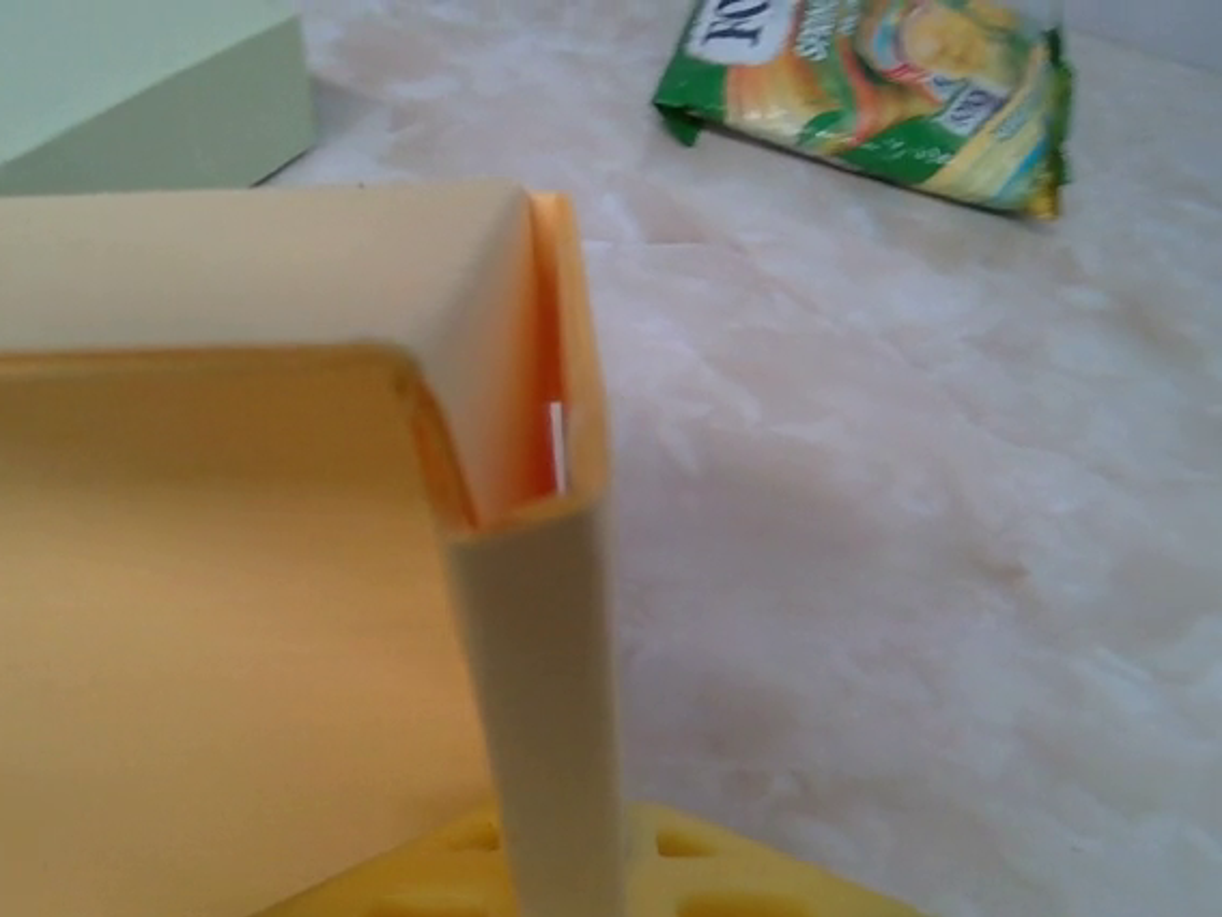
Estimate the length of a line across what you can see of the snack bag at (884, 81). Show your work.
True size ≈ 13.9 cm
Endpoints: (682, 38), (1065, 120)
Size in pixels = √((1065 - 682)² + (120 - 38)²) = 392 px
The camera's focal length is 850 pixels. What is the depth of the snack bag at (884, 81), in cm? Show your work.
Distance = focal length × true size / size in pixels = 850 × 13.9 / 392 = 30.1 cm
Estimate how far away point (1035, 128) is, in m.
0.289
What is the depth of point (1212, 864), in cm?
17.4
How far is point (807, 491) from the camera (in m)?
0.216
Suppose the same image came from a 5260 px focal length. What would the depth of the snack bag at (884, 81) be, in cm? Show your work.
Distance = focal length × true size / size in pixels = 5260 × 13.9 / 392 = 186.5 cm
